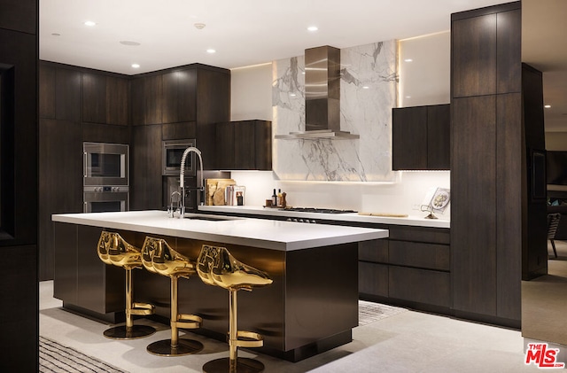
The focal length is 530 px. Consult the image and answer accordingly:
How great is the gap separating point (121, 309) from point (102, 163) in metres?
3.14

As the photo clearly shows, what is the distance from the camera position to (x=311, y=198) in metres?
6.51

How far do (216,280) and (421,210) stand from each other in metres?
2.85

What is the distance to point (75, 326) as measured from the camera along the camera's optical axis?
177 inches

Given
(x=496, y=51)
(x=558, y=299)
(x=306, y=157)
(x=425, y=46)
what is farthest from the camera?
(x=306, y=157)

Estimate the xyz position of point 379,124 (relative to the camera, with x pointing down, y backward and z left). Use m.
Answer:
(-0.68, -5.75, -1.05)

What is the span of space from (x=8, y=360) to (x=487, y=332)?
372cm

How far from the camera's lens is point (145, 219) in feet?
14.8

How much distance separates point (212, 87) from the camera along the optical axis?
7.04 m

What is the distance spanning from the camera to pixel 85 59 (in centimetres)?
658

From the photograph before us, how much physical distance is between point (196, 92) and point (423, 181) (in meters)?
3.12

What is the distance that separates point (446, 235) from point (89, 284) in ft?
10.6

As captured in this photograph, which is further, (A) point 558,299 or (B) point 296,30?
(B) point 296,30

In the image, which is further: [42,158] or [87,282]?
[42,158]

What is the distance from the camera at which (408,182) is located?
5648 millimetres

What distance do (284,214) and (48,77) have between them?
3530 millimetres

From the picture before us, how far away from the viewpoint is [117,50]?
6.13 meters

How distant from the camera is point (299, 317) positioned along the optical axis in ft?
11.3

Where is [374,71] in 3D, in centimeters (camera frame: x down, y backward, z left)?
(-127, -579, -100)

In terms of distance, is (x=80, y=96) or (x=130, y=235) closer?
(x=130, y=235)

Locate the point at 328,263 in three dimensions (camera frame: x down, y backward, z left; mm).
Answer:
(534, -3648, -310)

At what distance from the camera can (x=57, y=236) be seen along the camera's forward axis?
4992 millimetres

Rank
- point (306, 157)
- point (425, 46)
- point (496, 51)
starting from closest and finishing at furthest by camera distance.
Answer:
point (496, 51) < point (425, 46) < point (306, 157)
